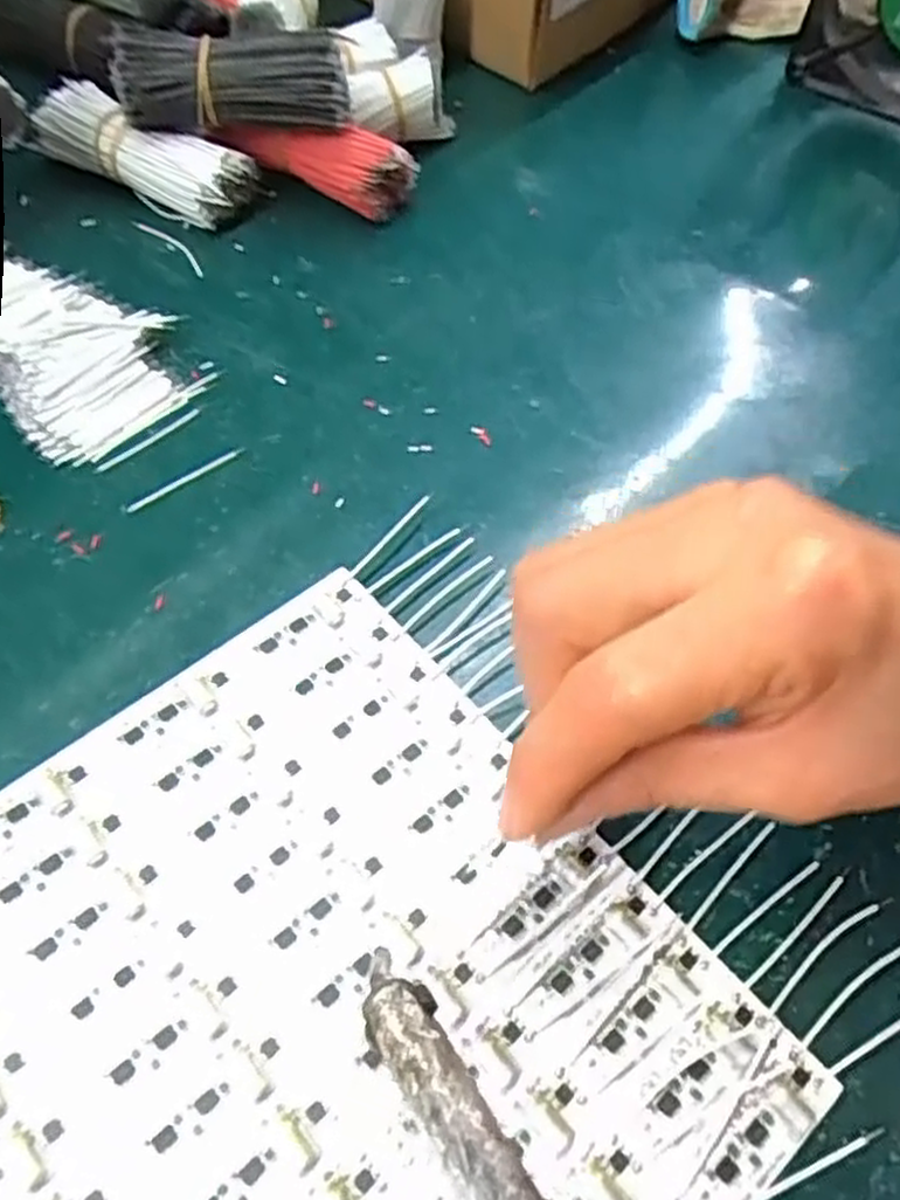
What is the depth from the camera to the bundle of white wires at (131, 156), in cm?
39.0
